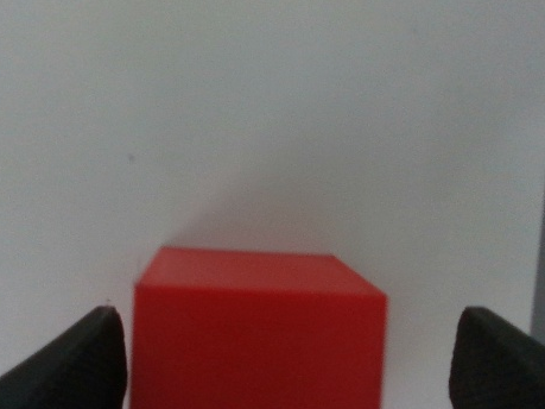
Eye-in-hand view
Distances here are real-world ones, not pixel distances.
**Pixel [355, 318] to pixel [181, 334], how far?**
4 centimeters

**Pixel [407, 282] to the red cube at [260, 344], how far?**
7 centimeters

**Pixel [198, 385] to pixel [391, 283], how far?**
7 centimeters

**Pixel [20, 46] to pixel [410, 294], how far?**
13 centimeters

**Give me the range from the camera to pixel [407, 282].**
16 centimeters

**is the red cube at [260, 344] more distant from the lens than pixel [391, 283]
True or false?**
False

